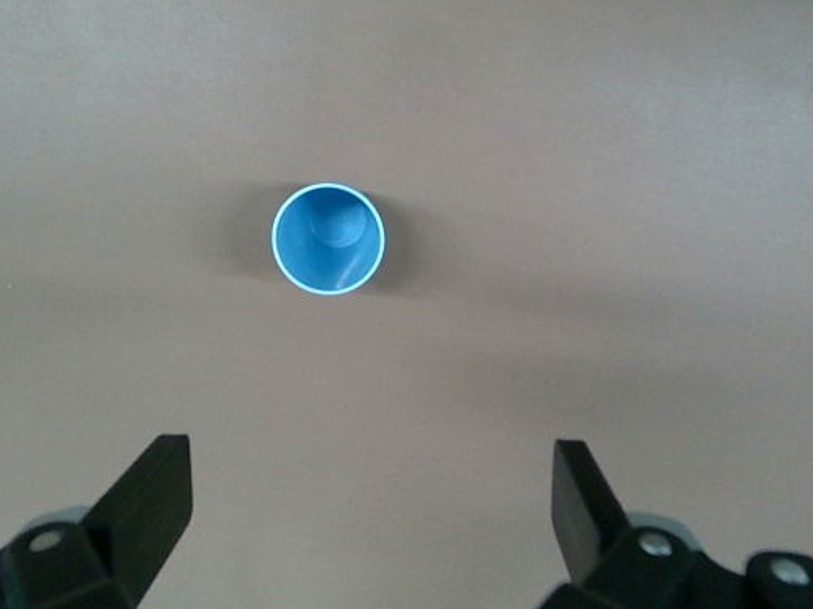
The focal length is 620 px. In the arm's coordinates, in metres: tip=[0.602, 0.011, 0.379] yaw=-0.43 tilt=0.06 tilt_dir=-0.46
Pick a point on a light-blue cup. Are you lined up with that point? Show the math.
Light-blue cup: pixel (326, 230)
Going straight down, the gripper lands at: (377, 262)
Error right in the image ≈ -0.043 m
Error up in the image ≈ 0.013 m
Image right, in the arm's axes = (cos(yaw), sin(yaw)) = (cos(-0.43), sin(-0.43)) = (0.909, -0.417)
Image up, in the arm's axes = (-sin(yaw), cos(yaw)) = (0.417, 0.909)
Move = error right × image right + error up × image up = -0.043 × (0.909, -0.417) + 0.013 × (0.417, 0.909) = (-0.034, 0.030) m
New position = tip + move = (0.602, 0.011) + (-0.034, 0.030) = (0.568, 0.041) m
Distance to move = √((-0.034)² + 0.030²) = 0.045 m
Lined up (within 0.02 m)? 0.045 ≥ 0.02, so no
